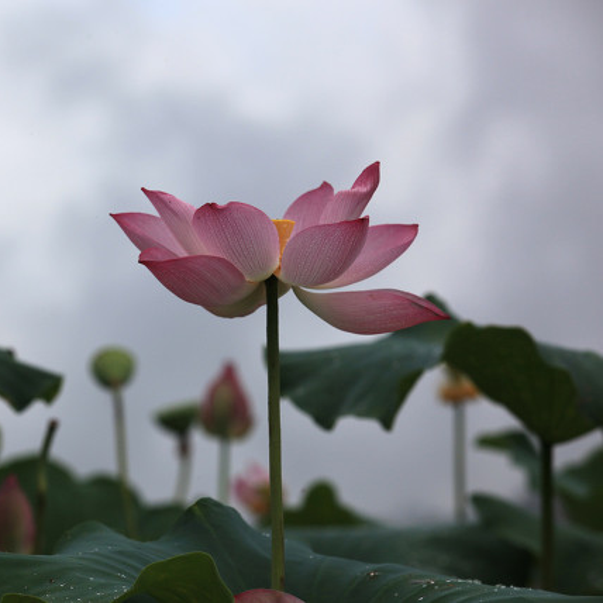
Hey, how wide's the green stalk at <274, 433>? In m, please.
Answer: 0.008 meters
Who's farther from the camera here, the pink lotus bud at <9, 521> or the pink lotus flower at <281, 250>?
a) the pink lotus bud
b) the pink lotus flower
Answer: a) the pink lotus bud
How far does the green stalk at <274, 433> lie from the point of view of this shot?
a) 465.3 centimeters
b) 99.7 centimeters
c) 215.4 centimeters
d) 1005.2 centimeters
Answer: b) 99.7 centimeters
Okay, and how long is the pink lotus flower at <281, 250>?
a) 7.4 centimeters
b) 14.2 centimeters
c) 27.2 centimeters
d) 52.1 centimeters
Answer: c) 27.2 centimeters
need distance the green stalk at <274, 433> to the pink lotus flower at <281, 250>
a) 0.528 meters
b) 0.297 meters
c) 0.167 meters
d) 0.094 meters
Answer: c) 0.167 meters
